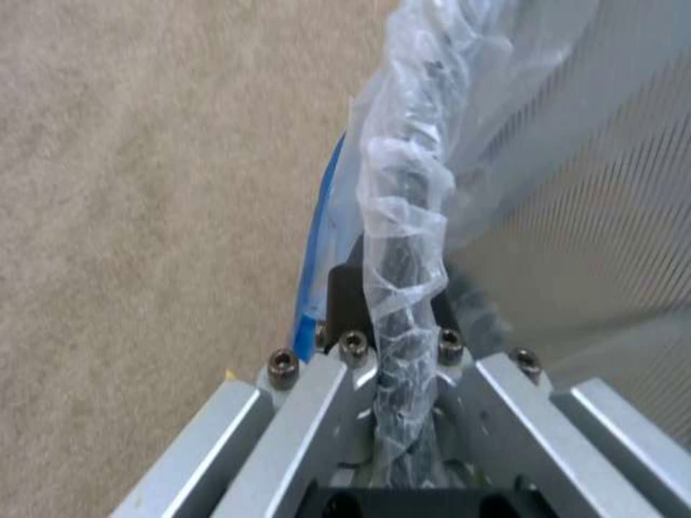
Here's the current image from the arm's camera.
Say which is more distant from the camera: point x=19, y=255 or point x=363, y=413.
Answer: Point x=19, y=255
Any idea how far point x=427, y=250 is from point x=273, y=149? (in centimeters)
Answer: 33.2 cm
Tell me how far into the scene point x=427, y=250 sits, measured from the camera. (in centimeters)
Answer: 10.6 cm
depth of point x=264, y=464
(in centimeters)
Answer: 6.6 cm
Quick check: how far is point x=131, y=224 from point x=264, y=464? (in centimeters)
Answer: 38.1 cm
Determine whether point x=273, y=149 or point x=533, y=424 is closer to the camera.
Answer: Point x=533, y=424
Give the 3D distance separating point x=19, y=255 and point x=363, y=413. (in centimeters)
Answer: 41.9 cm
